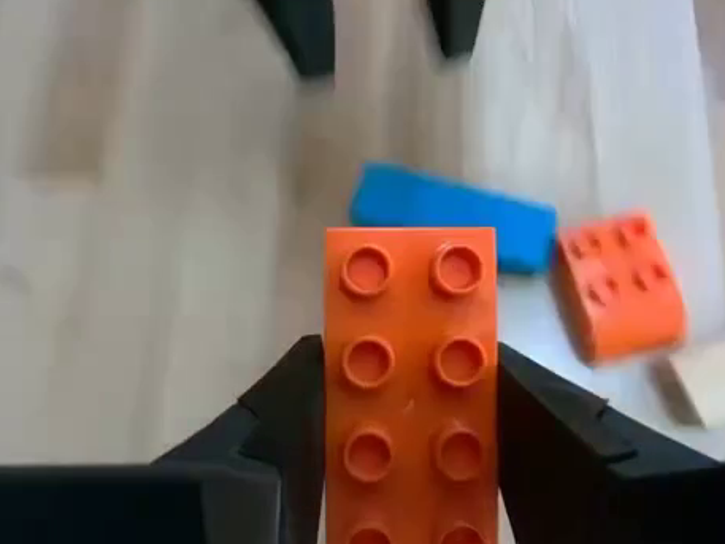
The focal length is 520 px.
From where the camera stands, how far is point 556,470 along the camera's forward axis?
7.3 centimetres

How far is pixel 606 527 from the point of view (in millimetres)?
62

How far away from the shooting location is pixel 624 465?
6.0cm

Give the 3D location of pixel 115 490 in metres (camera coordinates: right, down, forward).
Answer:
(-0.017, 0.015, 0.034)

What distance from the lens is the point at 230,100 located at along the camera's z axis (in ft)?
0.78

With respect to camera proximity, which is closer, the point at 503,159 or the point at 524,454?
the point at 524,454

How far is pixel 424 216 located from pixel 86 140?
167mm

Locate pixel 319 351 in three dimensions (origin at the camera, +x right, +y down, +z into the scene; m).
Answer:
(-0.008, 0.015, 0.097)

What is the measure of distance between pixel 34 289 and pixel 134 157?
73 millimetres

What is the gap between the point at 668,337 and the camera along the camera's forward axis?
0.554 feet

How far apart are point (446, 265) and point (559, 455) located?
0.119 feet

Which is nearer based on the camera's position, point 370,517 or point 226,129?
point 370,517

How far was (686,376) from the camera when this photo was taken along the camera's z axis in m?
0.17

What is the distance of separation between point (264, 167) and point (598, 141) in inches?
5.52

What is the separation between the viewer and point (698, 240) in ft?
0.64

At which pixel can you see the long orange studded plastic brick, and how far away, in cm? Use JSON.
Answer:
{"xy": [411, 390], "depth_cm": 9.1}

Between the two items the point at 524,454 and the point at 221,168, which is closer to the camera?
the point at 524,454

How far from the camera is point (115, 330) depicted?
214 millimetres
